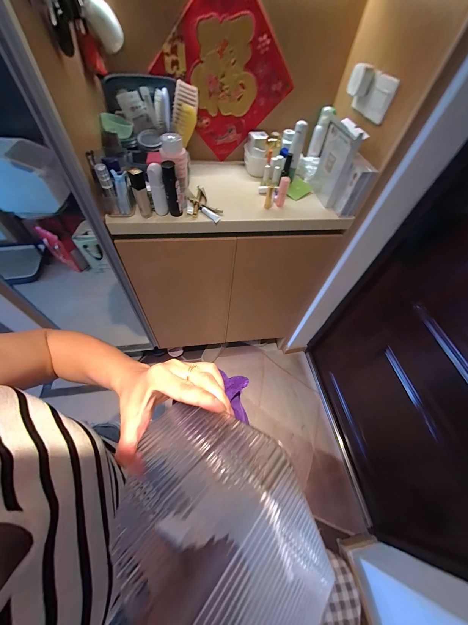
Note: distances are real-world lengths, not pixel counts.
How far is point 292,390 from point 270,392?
0.476 feet

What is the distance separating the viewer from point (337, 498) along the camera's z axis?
1098mm

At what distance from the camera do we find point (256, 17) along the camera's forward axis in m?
0.578

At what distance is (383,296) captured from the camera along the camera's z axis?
1.092 meters

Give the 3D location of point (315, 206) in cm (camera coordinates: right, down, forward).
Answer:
(27.6, -35.9, 75.4)

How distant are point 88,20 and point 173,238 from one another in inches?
18.62

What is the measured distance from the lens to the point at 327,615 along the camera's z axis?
794 millimetres

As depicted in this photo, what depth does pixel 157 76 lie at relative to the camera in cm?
63.0

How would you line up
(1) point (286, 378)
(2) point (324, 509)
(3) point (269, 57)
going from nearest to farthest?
(3) point (269, 57) < (2) point (324, 509) < (1) point (286, 378)

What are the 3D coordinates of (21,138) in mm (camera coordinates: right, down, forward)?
(-1150, -941, 1201)

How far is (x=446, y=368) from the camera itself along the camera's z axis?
0.995 meters

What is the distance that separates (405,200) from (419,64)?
0.296 meters

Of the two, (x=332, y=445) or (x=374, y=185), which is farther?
(x=332, y=445)

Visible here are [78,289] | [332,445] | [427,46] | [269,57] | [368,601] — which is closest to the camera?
[427,46]

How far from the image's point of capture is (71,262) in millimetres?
1693

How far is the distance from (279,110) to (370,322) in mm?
1102

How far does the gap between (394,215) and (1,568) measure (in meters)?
1.000

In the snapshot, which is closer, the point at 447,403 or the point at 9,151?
the point at 447,403

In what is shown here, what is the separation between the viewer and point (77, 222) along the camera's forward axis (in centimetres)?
161.2

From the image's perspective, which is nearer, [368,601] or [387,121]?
[387,121]

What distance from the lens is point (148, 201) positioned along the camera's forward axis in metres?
0.625

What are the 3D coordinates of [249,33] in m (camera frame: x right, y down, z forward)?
(0.044, -0.777, 0.621)

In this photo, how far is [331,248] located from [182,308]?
77.6cm
